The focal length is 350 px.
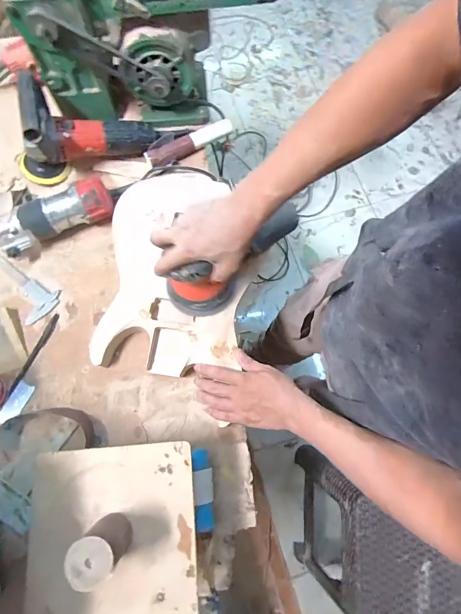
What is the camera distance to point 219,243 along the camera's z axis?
439 millimetres

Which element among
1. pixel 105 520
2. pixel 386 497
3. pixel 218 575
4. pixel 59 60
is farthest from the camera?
pixel 59 60

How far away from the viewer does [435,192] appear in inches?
11.07

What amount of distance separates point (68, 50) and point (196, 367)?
1.859 feet

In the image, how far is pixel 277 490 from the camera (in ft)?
4.102

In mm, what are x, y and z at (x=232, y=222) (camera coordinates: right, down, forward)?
(2, -103, 427)

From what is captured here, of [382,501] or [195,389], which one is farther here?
[195,389]

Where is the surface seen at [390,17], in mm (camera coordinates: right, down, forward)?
(829, -1503, 1808)

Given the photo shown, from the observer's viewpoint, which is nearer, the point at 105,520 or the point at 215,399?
the point at 105,520

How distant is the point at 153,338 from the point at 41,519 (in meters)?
0.283

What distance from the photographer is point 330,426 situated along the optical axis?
1.459ft

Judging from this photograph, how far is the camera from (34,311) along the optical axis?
0.645 meters

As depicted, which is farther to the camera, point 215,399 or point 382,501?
point 215,399

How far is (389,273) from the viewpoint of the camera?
298mm

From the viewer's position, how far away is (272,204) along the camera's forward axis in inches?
16.14

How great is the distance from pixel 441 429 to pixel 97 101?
77.2 centimetres

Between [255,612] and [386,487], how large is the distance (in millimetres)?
1127

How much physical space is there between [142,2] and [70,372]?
614mm

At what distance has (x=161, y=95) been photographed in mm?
664

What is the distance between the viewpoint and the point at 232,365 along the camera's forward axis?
58.2 cm

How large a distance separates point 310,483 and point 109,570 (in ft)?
2.964

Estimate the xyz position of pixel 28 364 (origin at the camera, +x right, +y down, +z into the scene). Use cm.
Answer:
(-35.4, 10.0, 60.9)

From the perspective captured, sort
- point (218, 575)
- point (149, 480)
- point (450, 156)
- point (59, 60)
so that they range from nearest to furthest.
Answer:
point (149, 480) → point (218, 575) → point (59, 60) → point (450, 156)
